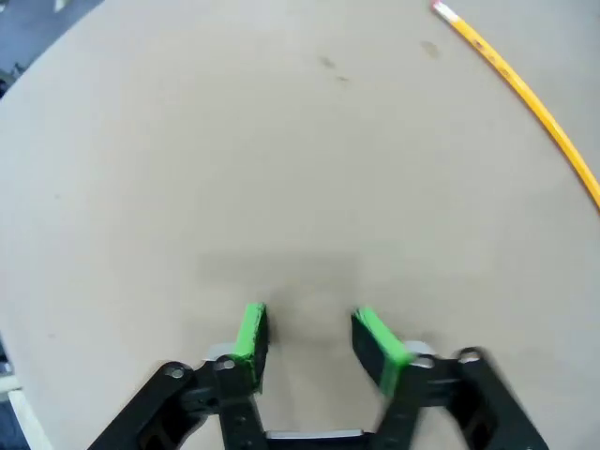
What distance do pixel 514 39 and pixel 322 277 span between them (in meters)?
0.180

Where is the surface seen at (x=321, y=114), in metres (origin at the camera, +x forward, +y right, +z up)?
(0.164, 0.011, 0.057)

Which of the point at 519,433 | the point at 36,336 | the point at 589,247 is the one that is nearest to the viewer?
the point at 519,433

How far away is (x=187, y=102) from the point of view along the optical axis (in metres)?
0.176

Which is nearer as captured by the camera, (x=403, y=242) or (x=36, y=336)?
(x=403, y=242)

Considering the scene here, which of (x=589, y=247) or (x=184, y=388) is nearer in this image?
(x=184, y=388)

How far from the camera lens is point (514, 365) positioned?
5.46 inches

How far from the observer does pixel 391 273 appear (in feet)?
0.500

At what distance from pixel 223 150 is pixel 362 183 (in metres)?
0.072

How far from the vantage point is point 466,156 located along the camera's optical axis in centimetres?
15.2

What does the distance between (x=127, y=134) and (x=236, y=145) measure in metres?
0.072

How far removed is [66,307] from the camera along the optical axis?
17.7cm

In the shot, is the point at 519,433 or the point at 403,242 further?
the point at 403,242

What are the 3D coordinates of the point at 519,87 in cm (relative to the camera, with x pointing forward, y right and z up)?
(14.6, 12.0, 7.7)

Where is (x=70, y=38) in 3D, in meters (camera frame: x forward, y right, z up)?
(0.200, -0.187, 0.155)

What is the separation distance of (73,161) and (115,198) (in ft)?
0.162

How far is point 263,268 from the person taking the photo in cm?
16.1

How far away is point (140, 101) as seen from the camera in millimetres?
181

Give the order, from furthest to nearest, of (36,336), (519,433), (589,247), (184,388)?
1. (36,336)
2. (589,247)
3. (184,388)
4. (519,433)

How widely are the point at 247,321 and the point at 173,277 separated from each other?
0.055 metres

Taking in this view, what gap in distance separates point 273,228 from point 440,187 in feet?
0.272

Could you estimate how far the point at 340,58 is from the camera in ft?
0.542

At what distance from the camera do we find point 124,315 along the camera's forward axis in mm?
170
